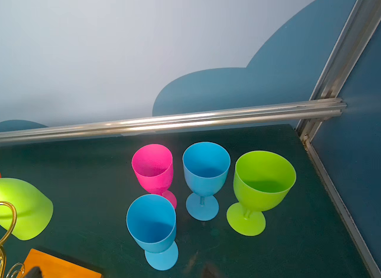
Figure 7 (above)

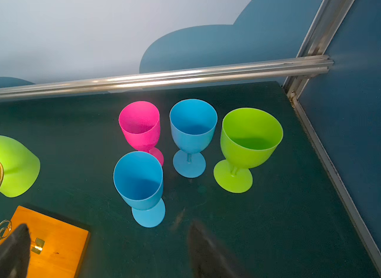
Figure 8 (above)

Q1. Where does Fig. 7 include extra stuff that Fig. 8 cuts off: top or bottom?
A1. top

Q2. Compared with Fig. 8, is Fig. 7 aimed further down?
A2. no

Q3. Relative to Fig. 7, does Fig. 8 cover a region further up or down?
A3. down

